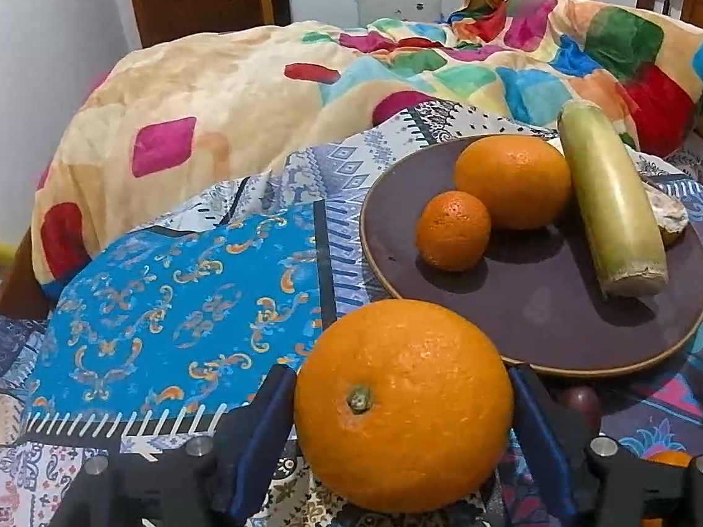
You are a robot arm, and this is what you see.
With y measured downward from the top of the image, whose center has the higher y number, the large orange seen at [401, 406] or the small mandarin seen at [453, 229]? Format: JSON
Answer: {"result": "the large orange"}
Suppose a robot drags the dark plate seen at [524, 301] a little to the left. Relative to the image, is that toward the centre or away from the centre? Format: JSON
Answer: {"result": "toward the centre"}
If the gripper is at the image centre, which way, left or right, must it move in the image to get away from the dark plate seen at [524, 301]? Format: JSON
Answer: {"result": "left"}
